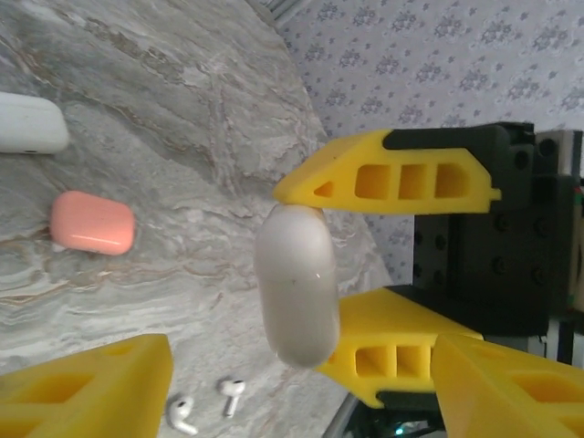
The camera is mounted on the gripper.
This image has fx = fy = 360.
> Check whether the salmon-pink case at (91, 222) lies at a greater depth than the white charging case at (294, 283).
yes
